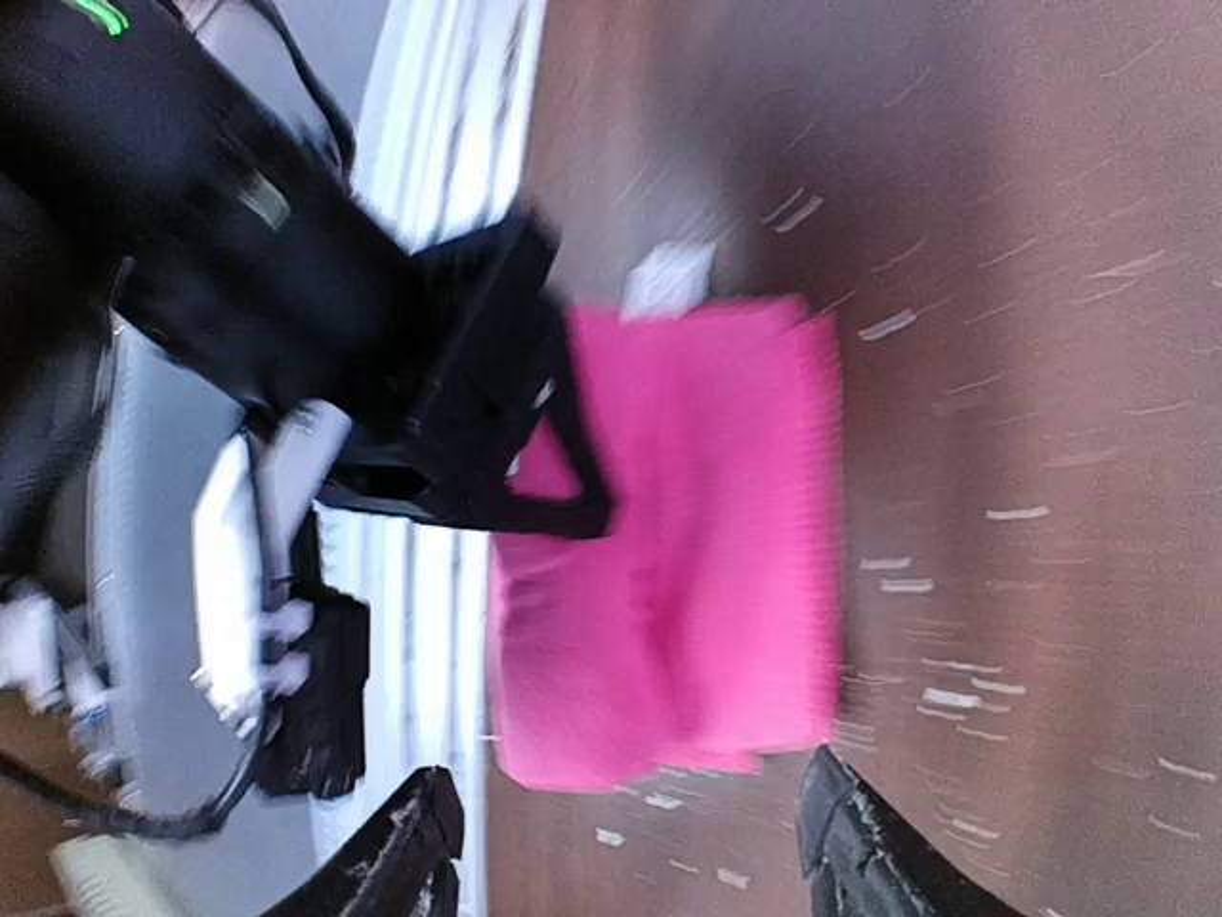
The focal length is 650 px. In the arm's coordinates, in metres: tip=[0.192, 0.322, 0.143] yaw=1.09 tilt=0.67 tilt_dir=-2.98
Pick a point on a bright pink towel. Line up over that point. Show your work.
Bright pink towel: pixel (673, 640)
Going straight down, the gripper lands at: (793, 651)
Error right in the picture ≈ -0.041 m
Error up in the picture ≈ 0.003 m
Picture right, in the arm's axes = (cos(yaw), sin(yaw)) = (cos(1.09), sin(1.09)) = (0.462, 0.887)
Picture up, in the arm's axes = (-sin(yaw), cos(yaw)) = (-0.887, 0.462)
Move = error right · picture right + error up · picture up = -0.041 · (0.462, 0.887) + 0.003 · (-0.887, 0.462) = (-0.022, -0.035) m
Goal = tip + move = (0.192, 0.322) + (-0.022, -0.035) = (0.170, 0.287) m
Length of the move = √((-0.022)² + (-0.035)²) = 0.041 m
Lined up already (within 0.02 m)? 0.041 ≥ 0.02, so no
